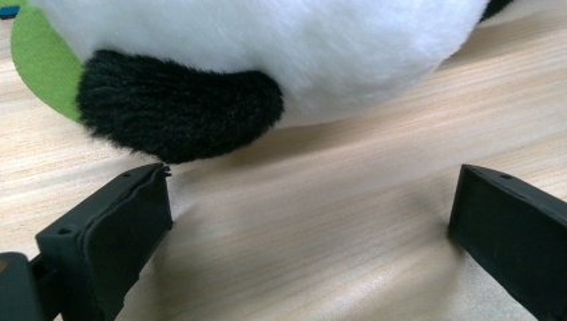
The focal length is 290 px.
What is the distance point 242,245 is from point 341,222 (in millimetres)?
34

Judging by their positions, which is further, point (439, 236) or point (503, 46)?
point (503, 46)

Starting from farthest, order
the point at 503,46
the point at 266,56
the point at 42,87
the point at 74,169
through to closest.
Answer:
the point at 503,46 → the point at 74,169 → the point at 42,87 → the point at 266,56

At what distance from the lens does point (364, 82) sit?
63 millimetres

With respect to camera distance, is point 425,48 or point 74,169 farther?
point 74,169

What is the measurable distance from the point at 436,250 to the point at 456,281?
0.010 m

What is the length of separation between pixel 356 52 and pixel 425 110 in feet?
0.250

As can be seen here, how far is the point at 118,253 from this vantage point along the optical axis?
6.3 centimetres

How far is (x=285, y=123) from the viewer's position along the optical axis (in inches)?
2.99

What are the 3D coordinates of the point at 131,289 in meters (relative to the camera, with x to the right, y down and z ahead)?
(-0.046, 0.039, 0.087)

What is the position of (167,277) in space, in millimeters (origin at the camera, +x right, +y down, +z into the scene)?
(-35, 37, 89)

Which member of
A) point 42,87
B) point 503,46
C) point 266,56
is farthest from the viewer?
point 503,46

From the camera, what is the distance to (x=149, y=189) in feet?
0.249

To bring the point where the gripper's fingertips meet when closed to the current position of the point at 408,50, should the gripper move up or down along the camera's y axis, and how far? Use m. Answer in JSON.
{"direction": "up", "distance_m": 0.029}

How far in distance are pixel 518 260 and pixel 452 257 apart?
0.091 feet

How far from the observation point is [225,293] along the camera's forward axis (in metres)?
0.087

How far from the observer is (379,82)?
0.065 meters

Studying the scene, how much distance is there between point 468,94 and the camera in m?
0.123

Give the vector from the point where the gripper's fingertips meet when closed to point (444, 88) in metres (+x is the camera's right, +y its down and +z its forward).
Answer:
(0.060, -0.037, 0.012)

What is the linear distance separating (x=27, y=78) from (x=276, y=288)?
0.317 ft

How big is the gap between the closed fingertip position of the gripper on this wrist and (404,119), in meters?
0.045

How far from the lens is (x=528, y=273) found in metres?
0.063

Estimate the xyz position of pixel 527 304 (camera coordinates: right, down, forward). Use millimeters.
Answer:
(55, 32, 64)

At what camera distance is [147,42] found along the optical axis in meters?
0.056

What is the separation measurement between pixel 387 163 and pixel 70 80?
10.7cm

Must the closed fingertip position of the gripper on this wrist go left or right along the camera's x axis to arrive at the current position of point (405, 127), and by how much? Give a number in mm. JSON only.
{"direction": "right", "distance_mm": 39}

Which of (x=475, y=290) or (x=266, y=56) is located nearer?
(x=266, y=56)
